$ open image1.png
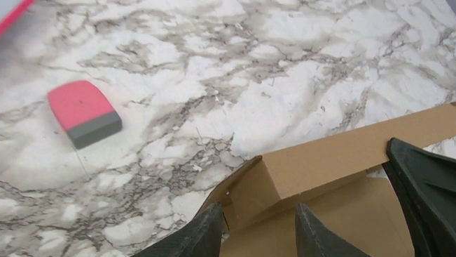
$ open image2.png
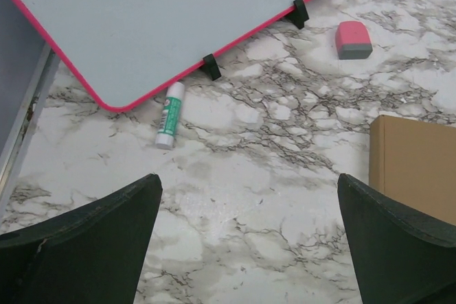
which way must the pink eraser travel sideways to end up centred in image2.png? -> left
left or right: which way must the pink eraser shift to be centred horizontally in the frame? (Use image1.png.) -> right
